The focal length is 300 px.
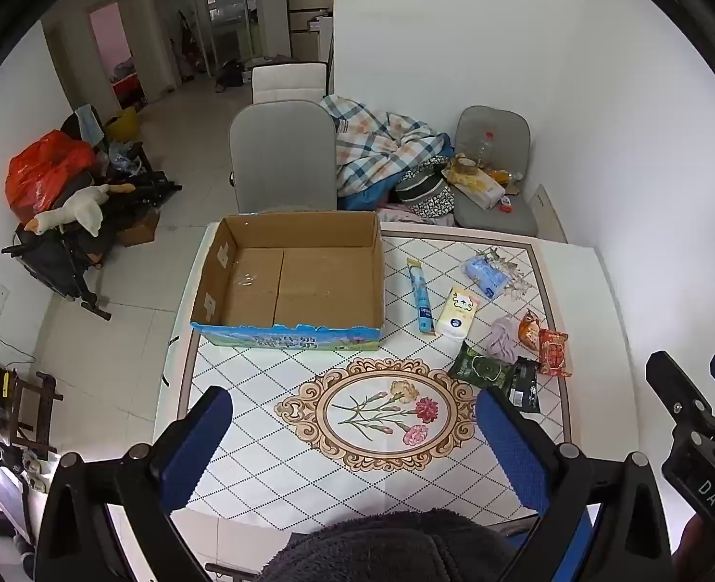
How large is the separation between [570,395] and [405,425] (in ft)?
1.285

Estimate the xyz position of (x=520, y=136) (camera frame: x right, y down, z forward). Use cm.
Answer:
(74.8, -71.6, 107.5)

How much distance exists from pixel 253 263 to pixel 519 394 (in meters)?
0.626

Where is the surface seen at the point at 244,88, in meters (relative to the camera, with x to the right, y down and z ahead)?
(-1.368, -2.492, 2.795)

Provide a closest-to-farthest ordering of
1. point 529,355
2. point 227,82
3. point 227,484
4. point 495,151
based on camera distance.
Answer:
1. point 227,484
2. point 529,355
3. point 495,151
4. point 227,82

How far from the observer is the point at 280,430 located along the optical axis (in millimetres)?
467

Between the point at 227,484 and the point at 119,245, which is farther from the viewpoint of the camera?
the point at 119,245

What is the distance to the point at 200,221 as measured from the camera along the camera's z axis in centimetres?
164.7

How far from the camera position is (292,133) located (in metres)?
0.867

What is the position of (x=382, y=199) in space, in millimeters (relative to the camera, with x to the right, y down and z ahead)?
(109, -388, 1211)

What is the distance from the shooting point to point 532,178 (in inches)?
46.15

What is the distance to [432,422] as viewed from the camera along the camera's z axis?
0.481 m

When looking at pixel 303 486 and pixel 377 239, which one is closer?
pixel 303 486

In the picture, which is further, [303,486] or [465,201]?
[465,201]

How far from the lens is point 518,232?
111.7 centimetres

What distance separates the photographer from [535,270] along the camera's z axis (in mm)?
659

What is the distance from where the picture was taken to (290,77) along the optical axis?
3.717 feet

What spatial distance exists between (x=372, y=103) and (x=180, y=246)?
52.62 inches

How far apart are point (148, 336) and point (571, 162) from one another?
6.948ft

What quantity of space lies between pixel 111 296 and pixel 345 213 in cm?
169.7

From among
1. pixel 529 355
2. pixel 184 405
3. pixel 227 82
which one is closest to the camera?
pixel 184 405

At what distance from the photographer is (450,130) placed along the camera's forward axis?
117.9cm

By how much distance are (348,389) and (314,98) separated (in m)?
1.343
